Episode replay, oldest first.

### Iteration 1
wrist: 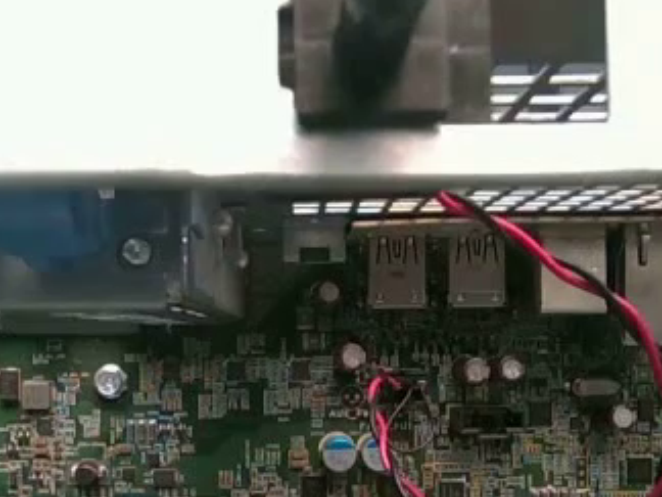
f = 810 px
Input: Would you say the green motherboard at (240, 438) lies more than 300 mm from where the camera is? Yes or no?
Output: No
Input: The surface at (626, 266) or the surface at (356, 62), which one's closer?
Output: surface at (356, 62)
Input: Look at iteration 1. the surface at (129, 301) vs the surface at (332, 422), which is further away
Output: surface at (332, 422)

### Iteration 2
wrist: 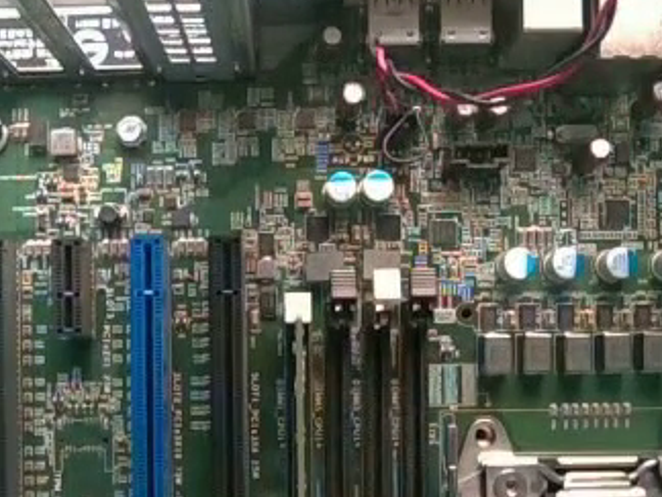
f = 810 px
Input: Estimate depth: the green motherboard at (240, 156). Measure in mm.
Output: 222

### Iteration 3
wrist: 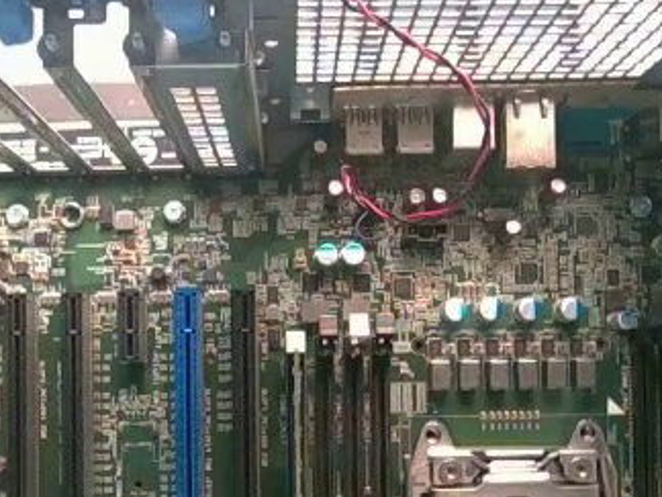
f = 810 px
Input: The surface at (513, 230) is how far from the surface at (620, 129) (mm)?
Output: 57
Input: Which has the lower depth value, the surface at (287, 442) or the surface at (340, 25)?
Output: surface at (340, 25)
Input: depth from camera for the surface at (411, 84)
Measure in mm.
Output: 274
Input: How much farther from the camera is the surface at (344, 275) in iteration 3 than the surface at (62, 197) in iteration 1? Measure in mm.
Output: 224
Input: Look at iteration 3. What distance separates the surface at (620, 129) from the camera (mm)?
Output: 310
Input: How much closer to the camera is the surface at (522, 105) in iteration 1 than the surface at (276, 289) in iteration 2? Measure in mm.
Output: 167
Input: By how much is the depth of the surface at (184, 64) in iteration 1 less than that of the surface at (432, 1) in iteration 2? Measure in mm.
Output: 167
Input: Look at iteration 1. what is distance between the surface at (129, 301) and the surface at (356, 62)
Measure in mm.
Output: 50
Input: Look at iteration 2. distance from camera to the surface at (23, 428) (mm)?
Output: 210
